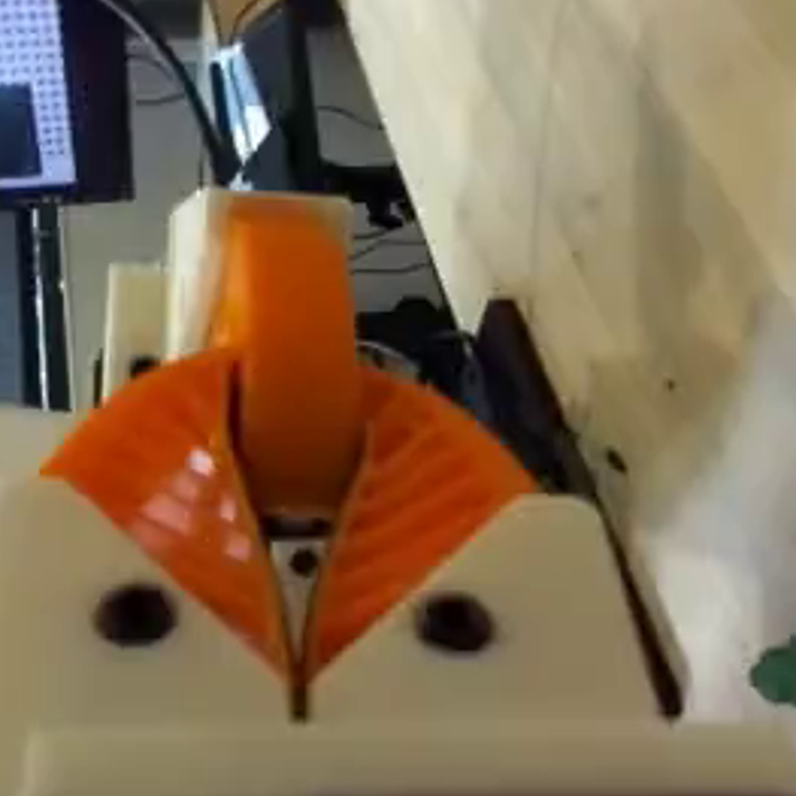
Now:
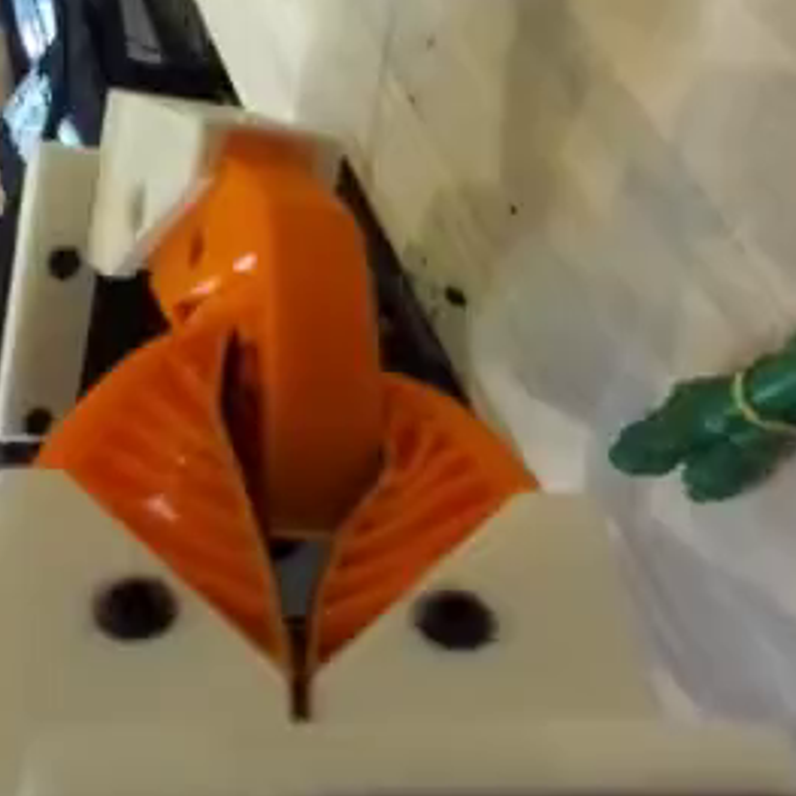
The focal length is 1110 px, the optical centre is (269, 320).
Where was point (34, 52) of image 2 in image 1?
[243, 154]
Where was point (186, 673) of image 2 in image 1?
on the gripper
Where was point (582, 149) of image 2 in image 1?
[736, 335]
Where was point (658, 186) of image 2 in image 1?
out of view
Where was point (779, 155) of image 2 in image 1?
out of view
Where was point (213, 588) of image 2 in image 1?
on the gripper
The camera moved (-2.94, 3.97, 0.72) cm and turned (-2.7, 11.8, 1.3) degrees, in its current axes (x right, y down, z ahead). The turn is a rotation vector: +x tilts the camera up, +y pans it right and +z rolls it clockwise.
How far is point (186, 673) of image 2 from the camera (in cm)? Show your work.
Match in image 1: it moves with the camera, so can't triangulate
Depth by eye ≈ 12.8 cm
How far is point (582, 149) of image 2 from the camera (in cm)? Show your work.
Match in image 1: (736, 335)
Lens distortion: small
With the camera's turn undone = (736, 335) rotated by (2.7, -11.8, -1.3) degrees = (485, 276)
Shift in y = 276 - 149 = 127 px
Pixels from centre = 276 - 320 = -44 px
Depth = (focal length × move down - pixels from centre × move ahead) / shift = (1110 × 3.97 - (-44) × 0.72) / 127 = (4406.7 - (-31.68)) / 127 = 4438.38 / 127 = 34.9 cm
